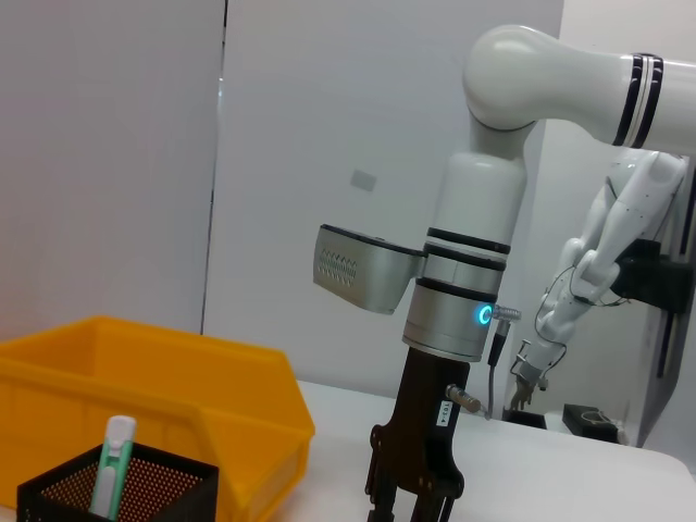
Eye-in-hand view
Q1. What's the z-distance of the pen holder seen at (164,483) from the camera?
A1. 37 centimetres or so.

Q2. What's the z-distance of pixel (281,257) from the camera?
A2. 85 centimetres or so.

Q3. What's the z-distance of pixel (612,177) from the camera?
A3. 191 centimetres or so.

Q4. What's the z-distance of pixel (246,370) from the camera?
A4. 55 centimetres or so.

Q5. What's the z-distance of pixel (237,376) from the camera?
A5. 55 centimetres or so.

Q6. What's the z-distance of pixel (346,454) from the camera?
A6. 65 centimetres or so.

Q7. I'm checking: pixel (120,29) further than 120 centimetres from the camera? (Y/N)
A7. N

